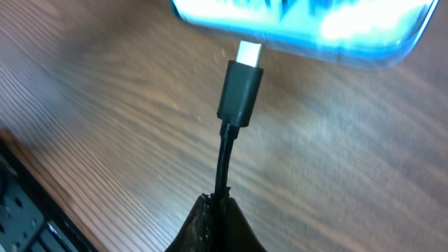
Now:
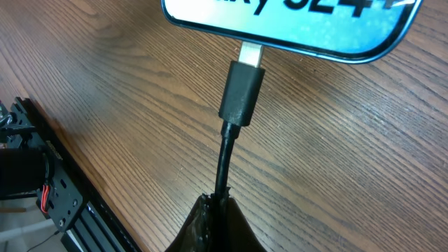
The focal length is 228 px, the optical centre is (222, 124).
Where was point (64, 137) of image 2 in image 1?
[19, 149]
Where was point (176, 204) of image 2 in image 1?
[155, 216]
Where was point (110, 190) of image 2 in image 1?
[76, 205]
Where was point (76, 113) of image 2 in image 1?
[36, 121]
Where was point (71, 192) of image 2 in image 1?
[29, 211]
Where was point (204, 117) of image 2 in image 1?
[184, 124]
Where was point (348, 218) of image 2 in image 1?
[325, 216]
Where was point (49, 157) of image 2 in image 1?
[1, 172]
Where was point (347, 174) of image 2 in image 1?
[323, 174]
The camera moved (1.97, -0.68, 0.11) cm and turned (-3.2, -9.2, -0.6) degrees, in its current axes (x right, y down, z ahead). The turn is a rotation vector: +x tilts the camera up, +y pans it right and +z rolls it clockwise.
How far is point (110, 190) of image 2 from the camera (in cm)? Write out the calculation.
Match in image 1: (76, 205)
Lens distortion: small
Corrected for the turn = (76, 205) rotated by (3.2, 9.2, 0.6) degrees = (124, 184)
Disparity in x = 124 - 110 = 14 px
Pixels from centre = 124 - 222 = -98 px
Depth = (focal length · move right - pixels from centre · move ahead) / disparity = (228 · 1.97 - (-98) · 0.11) / 14 = (449.16 - (-10.78)) / 14 = 459.94 / 14 = 32.9 cm
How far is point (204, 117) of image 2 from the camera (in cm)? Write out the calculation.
Match in image 1: (184, 124)
Lens distortion: small
Corrected for the turn = (184, 124) rotated by (3.2, 9.2, 0.6) degrees = (221, 111)
Disparity in x = 221 - 204 = 17 px
Pixels from centre = 221 - 222 = -1 px
Depth = (focal length · move right - pixels from centre · move ahead) / disparity = (228 · 1.97 - (-1) · 0.11) / 17 = (449.16 - (-0.11)) / 17 = 449.27 / 17 = 26.4 cm
